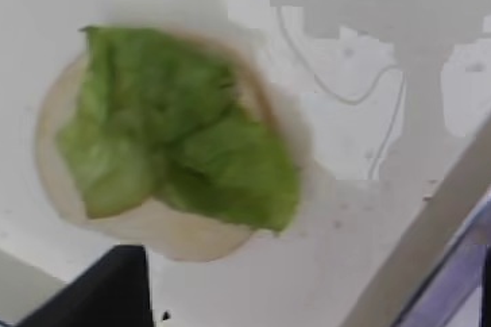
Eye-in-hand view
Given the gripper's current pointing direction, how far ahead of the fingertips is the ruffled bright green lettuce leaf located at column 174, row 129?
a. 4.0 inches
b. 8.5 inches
a

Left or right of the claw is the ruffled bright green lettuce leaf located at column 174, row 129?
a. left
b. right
a

